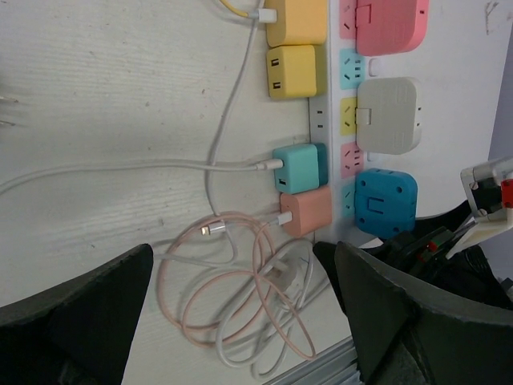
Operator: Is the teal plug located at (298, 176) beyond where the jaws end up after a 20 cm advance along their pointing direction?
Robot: Nope
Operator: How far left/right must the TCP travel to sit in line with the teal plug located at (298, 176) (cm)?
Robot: 4.1 cm right
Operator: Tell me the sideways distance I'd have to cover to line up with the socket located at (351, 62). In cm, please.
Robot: 9.0 cm right
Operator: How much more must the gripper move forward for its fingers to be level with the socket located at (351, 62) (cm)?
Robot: 19.2 cm
